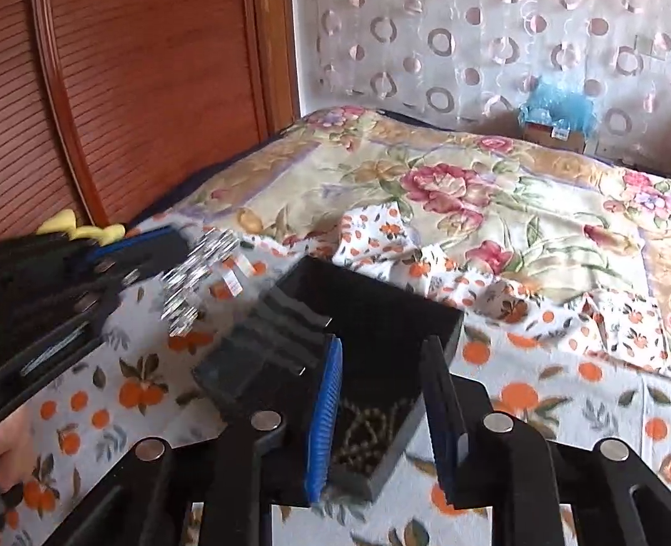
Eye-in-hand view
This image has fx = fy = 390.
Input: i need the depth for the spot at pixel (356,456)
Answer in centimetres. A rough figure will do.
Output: 22 cm.
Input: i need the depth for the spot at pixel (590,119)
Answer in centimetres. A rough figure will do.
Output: 141 cm.
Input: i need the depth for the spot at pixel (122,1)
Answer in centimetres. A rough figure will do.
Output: 67 cm.
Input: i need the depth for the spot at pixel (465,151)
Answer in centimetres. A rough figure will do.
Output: 115 cm.
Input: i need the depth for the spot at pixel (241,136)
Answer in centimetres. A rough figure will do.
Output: 125 cm.
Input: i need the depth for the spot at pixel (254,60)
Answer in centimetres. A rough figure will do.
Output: 115 cm.
